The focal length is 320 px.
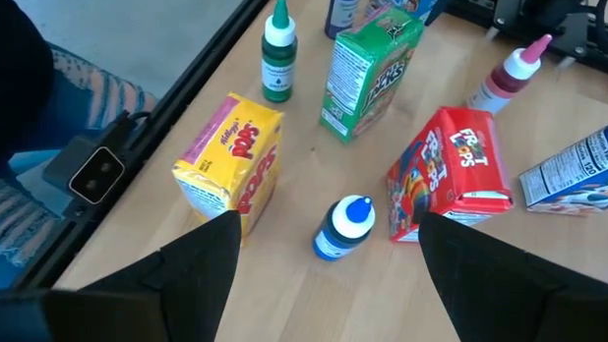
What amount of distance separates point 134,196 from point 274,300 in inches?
6.54

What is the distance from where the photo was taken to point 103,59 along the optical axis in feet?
4.49

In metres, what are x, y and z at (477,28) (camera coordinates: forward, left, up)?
(0.454, -0.249, 0.203)

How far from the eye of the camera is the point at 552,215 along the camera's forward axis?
1.111 ft

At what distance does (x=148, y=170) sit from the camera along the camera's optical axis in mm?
319

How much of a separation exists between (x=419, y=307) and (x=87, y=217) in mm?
309

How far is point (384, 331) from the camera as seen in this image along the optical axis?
0.903ft

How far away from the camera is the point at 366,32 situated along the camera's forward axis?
0.819 ft

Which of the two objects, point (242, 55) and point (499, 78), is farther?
point (242, 55)

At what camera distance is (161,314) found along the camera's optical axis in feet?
0.19

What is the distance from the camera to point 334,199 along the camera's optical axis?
12.70 inches

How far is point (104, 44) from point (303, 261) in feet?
5.10

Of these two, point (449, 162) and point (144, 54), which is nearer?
point (449, 162)

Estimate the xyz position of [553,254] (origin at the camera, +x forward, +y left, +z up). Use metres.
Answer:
(0.321, -0.253, -0.084)

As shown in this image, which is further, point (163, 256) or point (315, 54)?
point (315, 54)

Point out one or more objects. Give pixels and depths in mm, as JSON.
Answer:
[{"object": "blue-capped bottle", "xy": [344, 229], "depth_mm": 217}]

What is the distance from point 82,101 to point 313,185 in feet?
1.59

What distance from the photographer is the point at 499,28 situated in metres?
0.43
